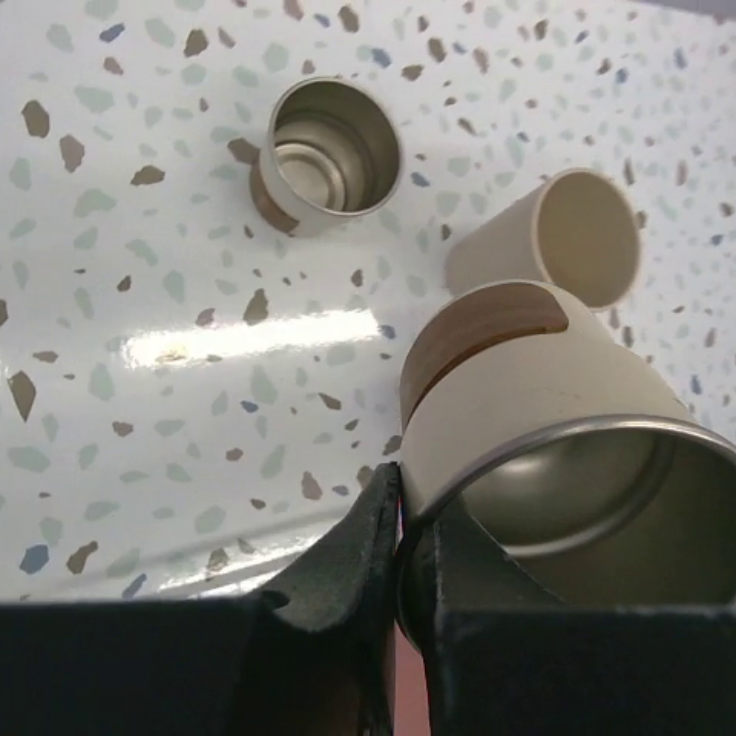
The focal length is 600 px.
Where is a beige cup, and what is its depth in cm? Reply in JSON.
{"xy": [568, 236], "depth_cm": 41.0}
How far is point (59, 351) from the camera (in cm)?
33.4
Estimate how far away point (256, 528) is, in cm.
38.5
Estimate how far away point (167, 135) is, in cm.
36.4
